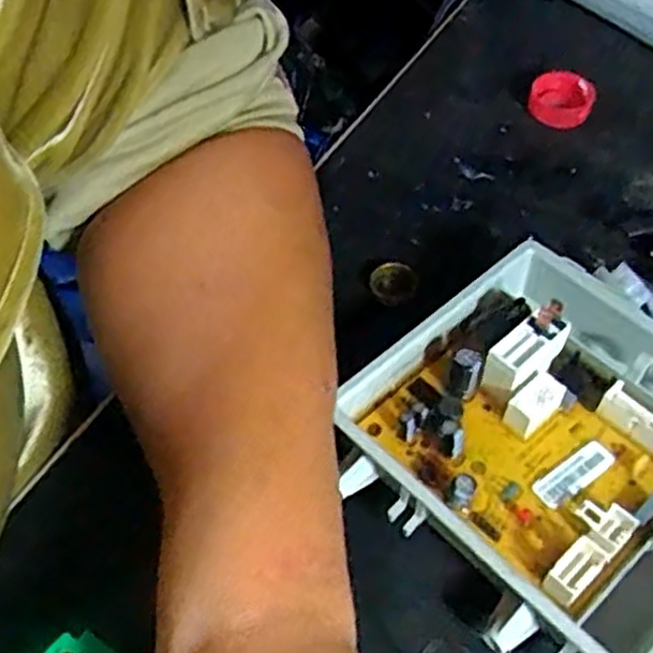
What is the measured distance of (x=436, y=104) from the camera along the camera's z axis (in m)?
0.391

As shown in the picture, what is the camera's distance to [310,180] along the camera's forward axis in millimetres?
280

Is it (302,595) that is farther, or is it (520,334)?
(520,334)

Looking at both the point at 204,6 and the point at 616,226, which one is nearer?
the point at 204,6

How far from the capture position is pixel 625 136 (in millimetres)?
371

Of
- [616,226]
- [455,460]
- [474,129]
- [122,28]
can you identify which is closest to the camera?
[122,28]

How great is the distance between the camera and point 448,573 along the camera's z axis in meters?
0.243

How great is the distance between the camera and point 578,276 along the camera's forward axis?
11.31 inches

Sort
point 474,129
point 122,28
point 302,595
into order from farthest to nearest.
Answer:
point 474,129 → point 122,28 → point 302,595

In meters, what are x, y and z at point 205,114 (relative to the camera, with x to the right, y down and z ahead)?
(-0.041, -0.071, 0.259)

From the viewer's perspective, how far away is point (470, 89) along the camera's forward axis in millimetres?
395

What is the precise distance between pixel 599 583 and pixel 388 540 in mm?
66

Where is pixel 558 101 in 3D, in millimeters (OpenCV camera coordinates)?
(113, -109, 372)

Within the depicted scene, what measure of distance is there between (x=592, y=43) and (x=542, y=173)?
0.118m

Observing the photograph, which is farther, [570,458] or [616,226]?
[616,226]

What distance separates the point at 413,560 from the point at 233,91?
0.166m

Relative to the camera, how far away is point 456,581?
24.1 cm

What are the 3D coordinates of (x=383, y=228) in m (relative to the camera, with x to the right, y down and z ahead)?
(0.025, -0.043, 0.338)

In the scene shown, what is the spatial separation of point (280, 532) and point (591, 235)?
21.0cm

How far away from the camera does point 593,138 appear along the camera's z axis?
37.0 centimetres

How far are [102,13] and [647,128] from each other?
27.1cm

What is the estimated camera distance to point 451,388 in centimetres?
26.5

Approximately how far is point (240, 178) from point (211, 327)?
2.24 inches
